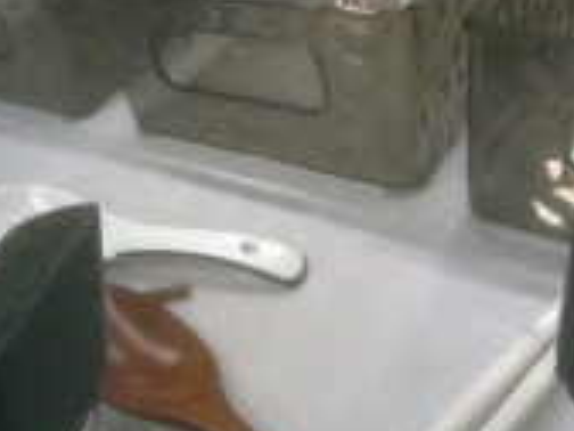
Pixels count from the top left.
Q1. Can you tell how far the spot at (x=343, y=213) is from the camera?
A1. Approximately 289 mm.

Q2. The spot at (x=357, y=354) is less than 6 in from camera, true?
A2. No.

